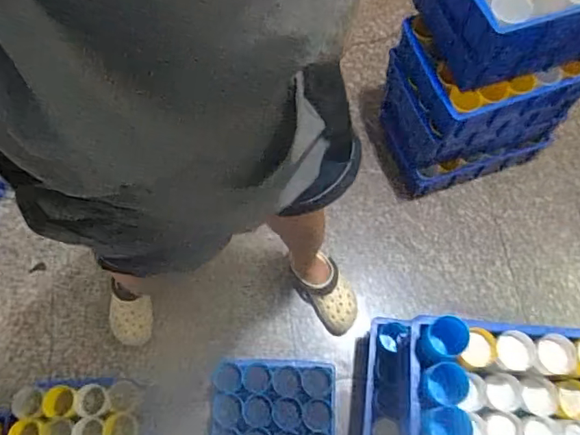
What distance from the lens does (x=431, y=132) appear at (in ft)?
3.560

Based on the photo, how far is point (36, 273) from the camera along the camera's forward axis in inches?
50.86

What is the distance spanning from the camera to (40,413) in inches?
40.88

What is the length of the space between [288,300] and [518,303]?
1.896 feet

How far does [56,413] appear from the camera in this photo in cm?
103.9

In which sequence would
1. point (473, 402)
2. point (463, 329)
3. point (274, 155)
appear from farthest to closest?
1. point (473, 402)
2. point (463, 329)
3. point (274, 155)

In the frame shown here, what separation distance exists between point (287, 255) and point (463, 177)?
1.705 feet

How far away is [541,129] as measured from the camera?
1.196 m

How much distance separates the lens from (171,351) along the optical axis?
46.95 inches

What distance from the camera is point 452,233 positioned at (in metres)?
1.302

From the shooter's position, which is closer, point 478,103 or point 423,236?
point 478,103

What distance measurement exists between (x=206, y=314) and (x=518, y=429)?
73.3 cm

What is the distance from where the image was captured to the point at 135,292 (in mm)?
1232

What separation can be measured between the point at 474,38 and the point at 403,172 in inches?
18.87

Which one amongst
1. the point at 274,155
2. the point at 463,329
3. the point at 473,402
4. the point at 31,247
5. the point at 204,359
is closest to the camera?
the point at 274,155

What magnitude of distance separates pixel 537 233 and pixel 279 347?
0.741 m

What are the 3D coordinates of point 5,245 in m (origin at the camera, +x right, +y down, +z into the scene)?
(-0.738, 0.072, 1.318)

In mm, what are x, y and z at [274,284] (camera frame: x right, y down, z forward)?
(-37, 172, 1279)

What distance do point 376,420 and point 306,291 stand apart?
0.377 metres

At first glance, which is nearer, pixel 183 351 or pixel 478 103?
pixel 478 103

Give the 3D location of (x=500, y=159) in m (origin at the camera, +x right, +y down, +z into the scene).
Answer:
(0.573, -0.158, 1.320)

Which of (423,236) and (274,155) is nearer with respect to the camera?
(274,155)

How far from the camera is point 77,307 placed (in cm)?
124.6
